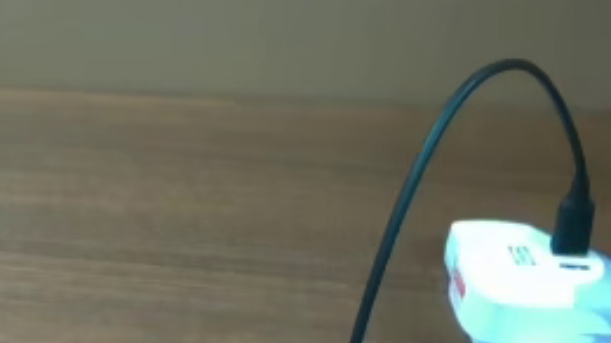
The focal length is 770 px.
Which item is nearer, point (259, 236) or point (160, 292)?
point (160, 292)

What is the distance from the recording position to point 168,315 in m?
0.392

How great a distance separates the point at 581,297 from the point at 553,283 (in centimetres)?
1.2

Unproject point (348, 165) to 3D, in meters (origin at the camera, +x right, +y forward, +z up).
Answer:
(0.028, 0.554, 0.005)

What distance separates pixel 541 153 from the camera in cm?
59.8

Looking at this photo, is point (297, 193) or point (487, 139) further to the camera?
point (487, 139)

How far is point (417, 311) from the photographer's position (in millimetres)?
420

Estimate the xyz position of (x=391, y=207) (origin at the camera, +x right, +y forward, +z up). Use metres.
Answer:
(0.052, 0.508, -0.022)

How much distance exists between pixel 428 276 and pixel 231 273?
0.109 meters

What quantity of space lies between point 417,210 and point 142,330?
20.5 centimetres

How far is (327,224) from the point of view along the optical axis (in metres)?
0.483

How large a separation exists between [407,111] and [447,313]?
255 millimetres

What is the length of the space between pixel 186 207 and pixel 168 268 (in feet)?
0.212

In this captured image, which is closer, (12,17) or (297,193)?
(297,193)

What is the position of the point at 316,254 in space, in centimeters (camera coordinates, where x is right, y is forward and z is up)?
(0.4, 45.4, -4.8)

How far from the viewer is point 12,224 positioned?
0.444 meters

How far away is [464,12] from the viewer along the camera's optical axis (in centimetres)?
62.6

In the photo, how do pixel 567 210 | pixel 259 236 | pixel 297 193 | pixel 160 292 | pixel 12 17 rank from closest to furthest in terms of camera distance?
1. pixel 567 210
2. pixel 160 292
3. pixel 259 236
4. pixel 297 193
5. pixel 12 17

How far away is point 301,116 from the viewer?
0.618 m

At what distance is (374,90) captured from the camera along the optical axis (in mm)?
654

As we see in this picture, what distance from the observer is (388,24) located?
0.625 metres

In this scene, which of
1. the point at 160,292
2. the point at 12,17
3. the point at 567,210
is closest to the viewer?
the point at 567,210

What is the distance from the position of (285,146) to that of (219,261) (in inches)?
6.04
